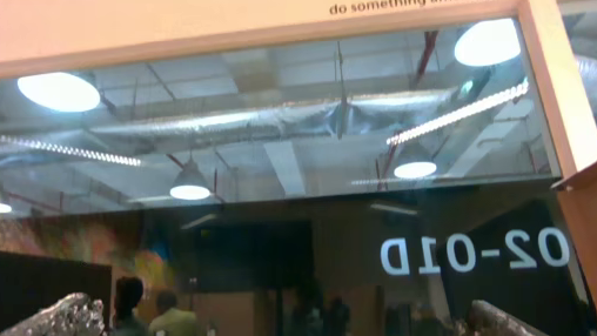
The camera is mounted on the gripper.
What's the camera depth reading for point [547, 19], in cm? A rough figure will do. Spell it out. Answer: eighty centimetres
What's the spatial distance between point [200, 248] and point [374, 62], in cm? A rough figure will do. Spell it out. Answer: seventy-four centimetres
Please tell me whether point [374, 62] or point [388, 4] is farther from the camera. Answer: point [374, 62]
Distance of point [382, 115] from camera < 300 centimetres? Yes or no? Answer: yes
Work out how far point [307, 11] is from the camera's viewpoint. In cm, please. A rough figure will do. Spell it out. Answer: eighty-two centimetres
What depth would a depth sensor at the camera report for point [200, 248], in cm? A rough figure will do. Spell it out. Answer: one hundred two centimetres
What's the length of the vector from point [307, 11] to point [12, 33], in cm? A rough figure will do. Spell it out. Answer: seventy-one centimetres
